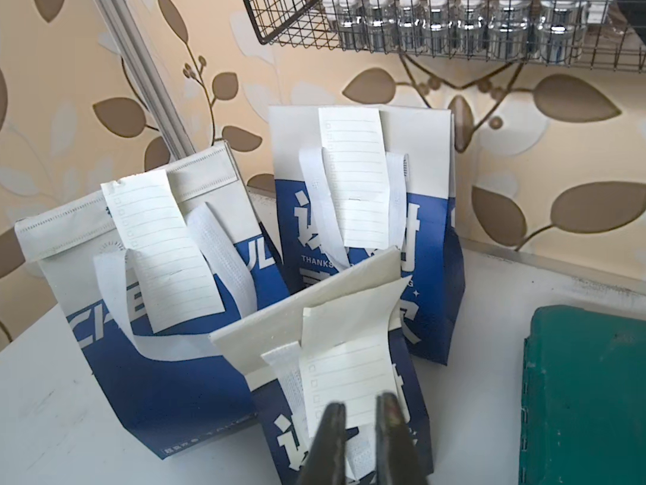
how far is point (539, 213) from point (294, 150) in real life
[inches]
I'd say 12.9in.

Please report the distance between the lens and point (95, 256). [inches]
The camera is 15.0in from point (95, 256).

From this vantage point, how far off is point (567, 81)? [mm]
I'd say 386mm.

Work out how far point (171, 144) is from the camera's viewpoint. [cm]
Maybe 86.4cm.

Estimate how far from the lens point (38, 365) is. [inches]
Roughly 24.8in from the viewpoint.

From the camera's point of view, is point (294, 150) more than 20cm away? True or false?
True

